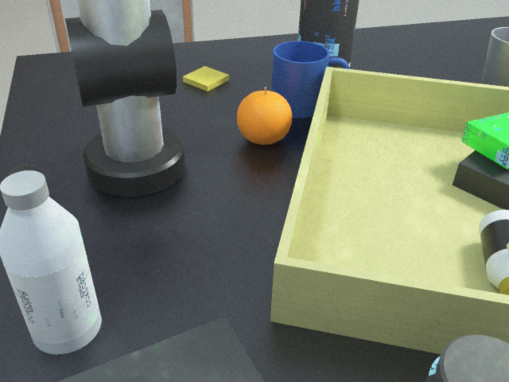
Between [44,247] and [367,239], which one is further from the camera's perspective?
[367,239]

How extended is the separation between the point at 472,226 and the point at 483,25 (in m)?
0.702

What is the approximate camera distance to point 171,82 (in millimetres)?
557

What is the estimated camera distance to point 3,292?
493mm

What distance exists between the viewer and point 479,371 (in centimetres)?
31.1

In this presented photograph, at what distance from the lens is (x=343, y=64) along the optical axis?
76.6 centimetres

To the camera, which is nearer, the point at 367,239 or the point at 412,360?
the point at 412,360

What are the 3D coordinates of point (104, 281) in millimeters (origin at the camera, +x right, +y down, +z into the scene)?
(-146, 88, 507)

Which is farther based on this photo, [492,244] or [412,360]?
[492,244]

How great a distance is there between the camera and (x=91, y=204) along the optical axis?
1.966ft

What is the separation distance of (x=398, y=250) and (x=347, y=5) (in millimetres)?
394

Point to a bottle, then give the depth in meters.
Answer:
(47, 266), 0.380 meters

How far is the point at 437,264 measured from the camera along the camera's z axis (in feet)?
1.743

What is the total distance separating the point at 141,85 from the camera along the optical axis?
547 mm

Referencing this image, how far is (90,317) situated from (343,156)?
38.8cm

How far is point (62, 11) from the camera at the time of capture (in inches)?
56.42

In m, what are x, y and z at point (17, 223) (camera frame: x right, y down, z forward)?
(-0.169, 0.023, 0.369)

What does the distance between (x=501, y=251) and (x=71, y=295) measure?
1.270ft
